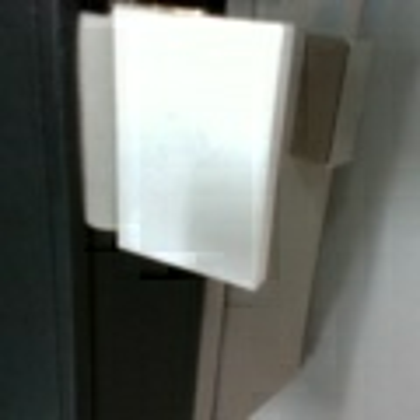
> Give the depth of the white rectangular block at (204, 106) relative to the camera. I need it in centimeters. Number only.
8.6
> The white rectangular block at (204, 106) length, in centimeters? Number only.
4.2
